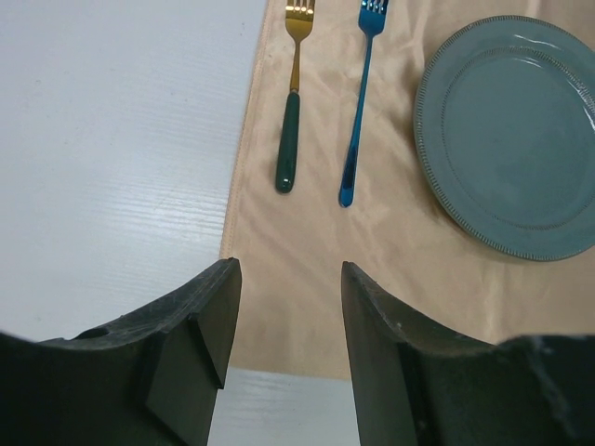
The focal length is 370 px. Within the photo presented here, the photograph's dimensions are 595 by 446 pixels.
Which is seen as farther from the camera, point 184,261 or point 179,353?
point 184,261

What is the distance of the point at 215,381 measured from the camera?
11.0 cm

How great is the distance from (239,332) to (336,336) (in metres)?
0.074

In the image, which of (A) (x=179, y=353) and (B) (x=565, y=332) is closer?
(A) (x=179, y=353)

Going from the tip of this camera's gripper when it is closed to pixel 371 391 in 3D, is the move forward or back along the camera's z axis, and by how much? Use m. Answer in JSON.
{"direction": "back", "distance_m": 0.069}

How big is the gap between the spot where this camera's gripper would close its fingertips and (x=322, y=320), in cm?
14.5

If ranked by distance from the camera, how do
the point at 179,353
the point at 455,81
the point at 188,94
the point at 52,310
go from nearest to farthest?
the point at 179,353
the point at 52,310
the point at 188,94
the point at 455,81

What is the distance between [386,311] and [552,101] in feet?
1.155

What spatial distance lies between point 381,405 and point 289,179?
8.83 inches

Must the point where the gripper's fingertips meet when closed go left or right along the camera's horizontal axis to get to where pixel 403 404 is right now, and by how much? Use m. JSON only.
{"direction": "right", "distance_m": 0.021}

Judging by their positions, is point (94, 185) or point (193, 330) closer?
point (193, 330)

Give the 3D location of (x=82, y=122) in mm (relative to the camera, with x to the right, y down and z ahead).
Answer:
(-164, -78, 270)

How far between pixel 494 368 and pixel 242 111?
0.934 feet

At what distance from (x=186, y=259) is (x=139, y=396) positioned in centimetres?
21.7

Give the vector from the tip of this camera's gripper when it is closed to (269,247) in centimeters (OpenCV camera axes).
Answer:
(-2.0, 0.0, 13.0)

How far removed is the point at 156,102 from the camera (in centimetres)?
28.1

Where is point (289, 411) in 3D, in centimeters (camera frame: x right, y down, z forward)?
(-0.9, 13.9, 27.1)

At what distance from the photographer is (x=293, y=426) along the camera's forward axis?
0.887 ft

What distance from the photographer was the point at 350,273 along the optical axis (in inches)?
5.06

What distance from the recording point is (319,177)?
0.293 m

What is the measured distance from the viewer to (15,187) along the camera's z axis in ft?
0.841

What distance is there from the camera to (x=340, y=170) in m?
0.297

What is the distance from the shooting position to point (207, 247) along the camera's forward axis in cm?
27.4

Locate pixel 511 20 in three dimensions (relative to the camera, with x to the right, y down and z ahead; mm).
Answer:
(190, -186, 326)

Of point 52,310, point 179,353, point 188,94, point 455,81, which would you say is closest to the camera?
point 179,353

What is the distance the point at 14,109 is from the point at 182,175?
129 mm

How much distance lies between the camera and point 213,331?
0.105 m
